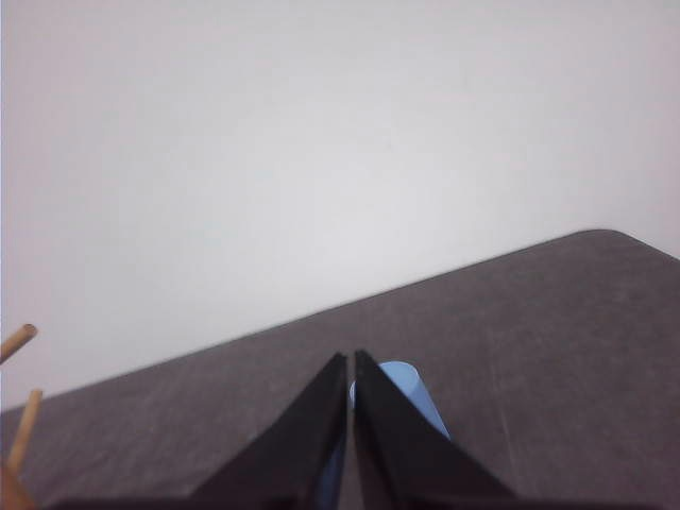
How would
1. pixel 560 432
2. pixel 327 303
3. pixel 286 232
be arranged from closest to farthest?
pixel 560 432 → pixel 286 232 → pixel 327 303

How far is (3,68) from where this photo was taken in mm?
658

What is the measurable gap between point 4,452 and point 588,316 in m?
0.83

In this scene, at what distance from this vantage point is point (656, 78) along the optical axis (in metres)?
0.69

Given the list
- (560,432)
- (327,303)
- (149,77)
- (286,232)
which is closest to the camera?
(560,432)

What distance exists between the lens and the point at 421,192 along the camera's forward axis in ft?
2.45

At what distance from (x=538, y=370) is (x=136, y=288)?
615 mm

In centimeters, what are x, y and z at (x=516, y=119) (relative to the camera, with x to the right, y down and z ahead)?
(24.7, -19.7, 71.0)

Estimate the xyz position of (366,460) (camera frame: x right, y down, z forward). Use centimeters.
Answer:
(0.3, 4.2, 9.7)

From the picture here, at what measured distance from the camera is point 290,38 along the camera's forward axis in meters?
0.66

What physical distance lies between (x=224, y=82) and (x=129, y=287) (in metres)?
0.36

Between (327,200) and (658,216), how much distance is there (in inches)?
20.80

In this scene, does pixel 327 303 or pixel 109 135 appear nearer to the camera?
pixel 109 135

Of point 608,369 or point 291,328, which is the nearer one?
point 608,369

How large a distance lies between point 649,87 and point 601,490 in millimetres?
593

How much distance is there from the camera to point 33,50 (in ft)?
2.14

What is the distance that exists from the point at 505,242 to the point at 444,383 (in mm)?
332

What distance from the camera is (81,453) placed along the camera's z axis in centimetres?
63.6

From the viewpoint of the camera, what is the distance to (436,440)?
0.269ft

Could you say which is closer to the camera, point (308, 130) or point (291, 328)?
point (308, 130)

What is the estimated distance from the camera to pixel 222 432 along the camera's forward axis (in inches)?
22.81

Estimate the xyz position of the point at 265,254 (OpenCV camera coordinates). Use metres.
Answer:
(-0.136, 0.001, 0.773)

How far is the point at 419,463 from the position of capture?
7.5 centimetres
